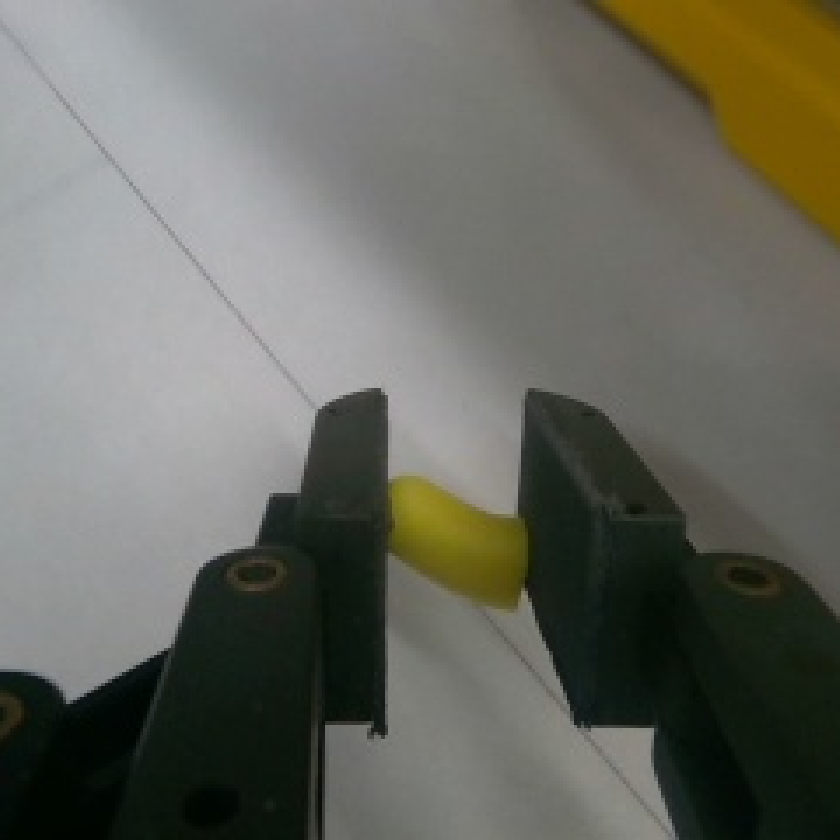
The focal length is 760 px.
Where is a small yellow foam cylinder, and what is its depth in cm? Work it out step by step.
Position in the image: (463, 544)
Edge pixels: (437, 584), (469, 506)
Size in pixels = √((469 - 437)² + (584 - 506)²) = 84 px
True size ≈ 1.0 cm
Depth = focal length × true size / size in pixels = 760 × 1.0 / 84 = 9.0 cm
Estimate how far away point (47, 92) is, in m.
0.167
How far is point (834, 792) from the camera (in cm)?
4.8
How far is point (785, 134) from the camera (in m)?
0.143
